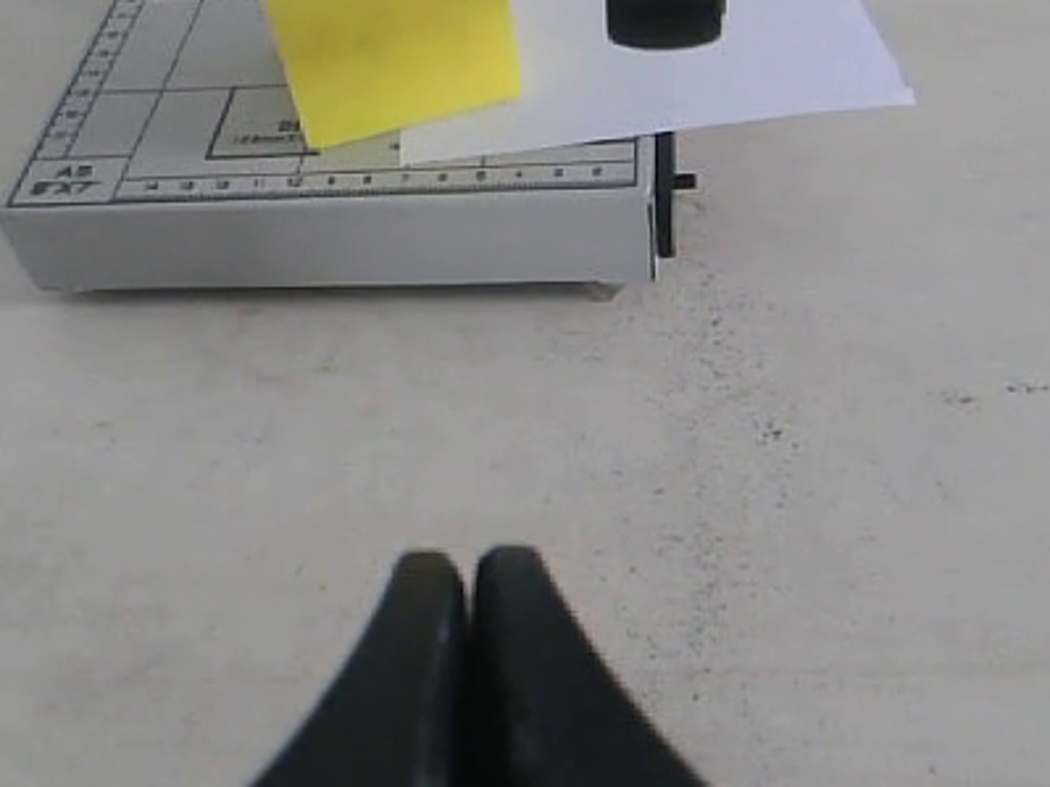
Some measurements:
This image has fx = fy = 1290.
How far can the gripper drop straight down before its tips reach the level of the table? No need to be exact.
The tips are 15 cm up.

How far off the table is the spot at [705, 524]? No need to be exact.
It's 0 cm up.

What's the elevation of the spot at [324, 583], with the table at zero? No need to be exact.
It's 0 cm up.

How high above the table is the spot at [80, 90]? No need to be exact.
It's 4 cm up.

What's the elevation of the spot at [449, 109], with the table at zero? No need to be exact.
It's 4 cm up.

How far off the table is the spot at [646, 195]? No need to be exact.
It's 4 cm up.

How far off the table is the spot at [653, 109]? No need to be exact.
It's 4 cm up.

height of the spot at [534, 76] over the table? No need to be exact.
It's 4 cm up.

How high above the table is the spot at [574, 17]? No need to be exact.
It's 4 cm up.

